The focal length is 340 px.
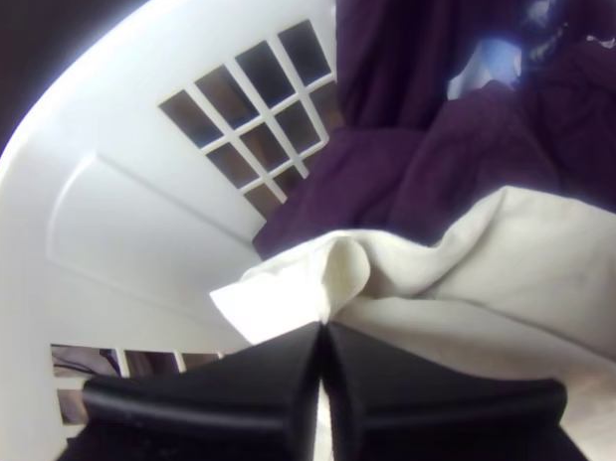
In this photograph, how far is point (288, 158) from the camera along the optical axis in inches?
7.54

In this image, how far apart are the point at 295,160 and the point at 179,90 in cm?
7.8

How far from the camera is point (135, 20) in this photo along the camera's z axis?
0.11m

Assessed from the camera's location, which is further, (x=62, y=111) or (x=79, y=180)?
(x=79, y=180)

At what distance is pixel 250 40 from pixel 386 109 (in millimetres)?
70

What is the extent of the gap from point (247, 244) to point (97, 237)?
0.331 feet

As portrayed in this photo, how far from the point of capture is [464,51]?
0.454 ft

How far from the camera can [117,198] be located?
16.5cm

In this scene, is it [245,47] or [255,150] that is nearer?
[245,47]

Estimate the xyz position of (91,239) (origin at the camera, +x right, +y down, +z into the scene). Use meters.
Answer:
(-0.117, 0.004, 0.158)

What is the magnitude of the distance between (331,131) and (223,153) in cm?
6.0

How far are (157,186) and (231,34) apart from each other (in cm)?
9.0

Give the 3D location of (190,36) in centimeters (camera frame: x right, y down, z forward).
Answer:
(-5.1, -8.3, 12.3)

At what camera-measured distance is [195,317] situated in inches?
8.02

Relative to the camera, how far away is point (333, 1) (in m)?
0.13

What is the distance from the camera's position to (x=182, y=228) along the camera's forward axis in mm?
197

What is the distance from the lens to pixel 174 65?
0.430 feet

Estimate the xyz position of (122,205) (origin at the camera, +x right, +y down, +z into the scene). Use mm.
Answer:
(-101, -14, 168)

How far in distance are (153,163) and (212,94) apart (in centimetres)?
4.8

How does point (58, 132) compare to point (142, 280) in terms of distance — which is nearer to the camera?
point (58, 132)

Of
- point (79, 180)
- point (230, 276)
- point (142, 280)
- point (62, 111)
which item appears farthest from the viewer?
point (230, 276)

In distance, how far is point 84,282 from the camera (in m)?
0.15

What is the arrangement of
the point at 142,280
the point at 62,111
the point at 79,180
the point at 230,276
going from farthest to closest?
the point at 230,276 → the point at 142,280 → the point at 79,180 → the point at 62,111
